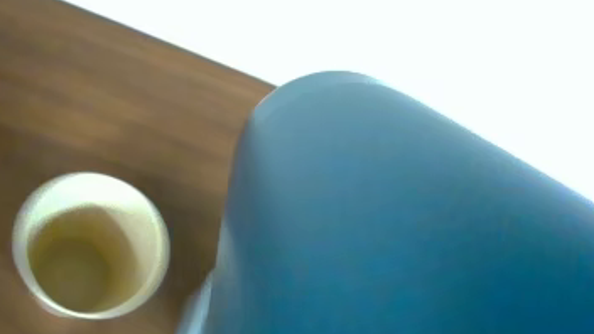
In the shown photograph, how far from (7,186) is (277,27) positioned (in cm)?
29.9

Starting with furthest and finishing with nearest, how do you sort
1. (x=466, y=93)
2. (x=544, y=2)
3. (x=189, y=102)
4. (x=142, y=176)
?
(x=466, y=93) → (x=189, y=102) → (x=142, y=176) → (x=544, y=2)

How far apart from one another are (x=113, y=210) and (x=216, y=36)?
0.261 meters

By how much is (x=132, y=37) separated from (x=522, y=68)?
1.250 ft

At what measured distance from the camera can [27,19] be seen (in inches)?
20.48

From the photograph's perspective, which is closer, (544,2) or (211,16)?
(544,2)

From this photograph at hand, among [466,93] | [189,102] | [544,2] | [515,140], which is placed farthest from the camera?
[515,140]

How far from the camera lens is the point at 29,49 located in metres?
0.511

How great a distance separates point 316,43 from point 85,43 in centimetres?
23.2

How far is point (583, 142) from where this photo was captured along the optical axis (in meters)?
0.663

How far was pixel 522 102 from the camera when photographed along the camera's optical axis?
615 millimetres

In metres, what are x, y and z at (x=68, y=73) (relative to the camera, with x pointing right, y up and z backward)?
(-0.225, 0.093, -0.521)

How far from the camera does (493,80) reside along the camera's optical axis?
587 millimetres

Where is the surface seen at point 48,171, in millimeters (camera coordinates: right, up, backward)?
(-231, -3, -482)

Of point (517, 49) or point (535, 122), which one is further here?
point (535, 122)

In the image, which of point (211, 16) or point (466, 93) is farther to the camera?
point (466, 93)

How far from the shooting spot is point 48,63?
1.690 feet

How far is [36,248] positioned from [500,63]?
455 mm

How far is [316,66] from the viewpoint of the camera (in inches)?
23.80

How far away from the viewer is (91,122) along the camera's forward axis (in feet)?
1.693

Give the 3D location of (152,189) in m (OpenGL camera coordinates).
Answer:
(-0.141, -0.022, -0.522)

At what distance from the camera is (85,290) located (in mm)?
461

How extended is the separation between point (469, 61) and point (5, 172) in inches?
17.63
